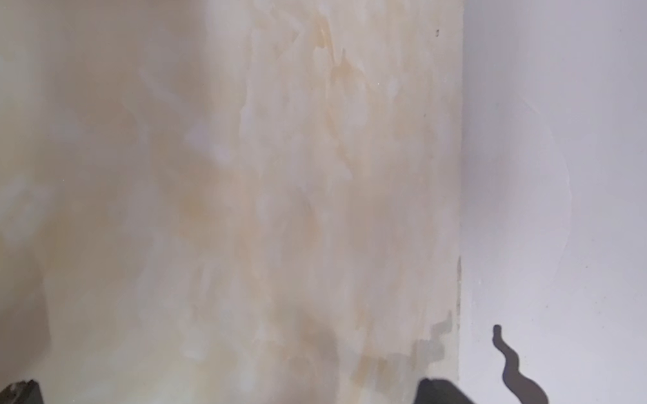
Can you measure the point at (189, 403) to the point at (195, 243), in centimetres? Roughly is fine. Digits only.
5
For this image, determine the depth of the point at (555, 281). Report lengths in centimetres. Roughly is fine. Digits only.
45
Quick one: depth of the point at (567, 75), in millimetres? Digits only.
381
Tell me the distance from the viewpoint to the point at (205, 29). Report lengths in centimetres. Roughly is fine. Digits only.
13
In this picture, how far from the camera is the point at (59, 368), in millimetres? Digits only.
101
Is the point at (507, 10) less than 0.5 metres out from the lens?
yes
